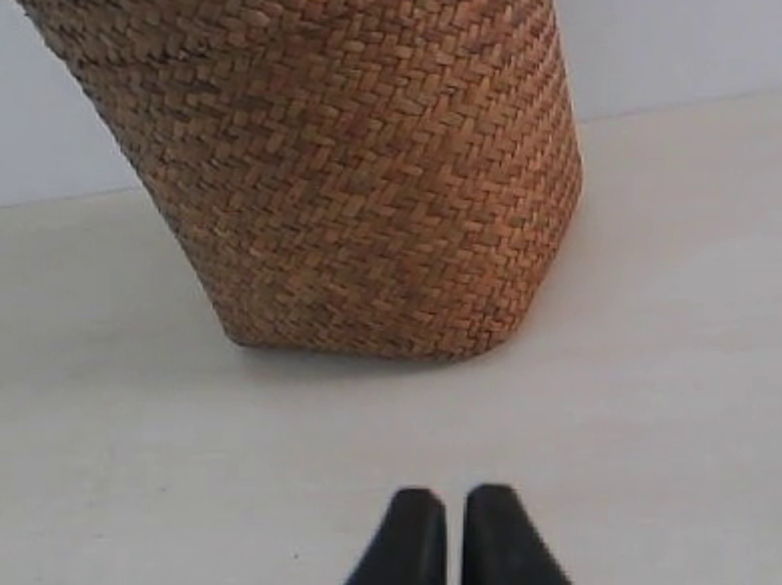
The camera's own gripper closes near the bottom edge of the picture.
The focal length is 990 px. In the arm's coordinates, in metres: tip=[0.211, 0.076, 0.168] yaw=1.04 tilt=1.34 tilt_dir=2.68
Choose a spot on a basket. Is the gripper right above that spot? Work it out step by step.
Basket: at (313, 115)
Where the gripper would land: below the image
Gap right in the image ~ -0.068 m
Gap up in the image ~ 0.268 m
Image right, in the arm's axes = (cos(yaw), sin(yaw)) = (cos(1.04), sin(1.04)) = (0.506, 0.862)
Image up, in the arm's axes = (-sin(yaw), cos(yaw)) = (-0.862, 0.506)
Move = gap right * image right + gap up * image up = -0.068 * (0.506, 0.862) + 0.268 * (-0.862, 0.506) = (-0.265, 0.077) m
New position = tip + move = (0.211, 0.076) + (-0.265, 0.077) = (-0.054, 0.153) m
Distance to move = sqrt((-0.265)**2 + 0.077**2) = 0.276 m
Lined up (within 0.02 m)? 0.276 >= 0.02, so no
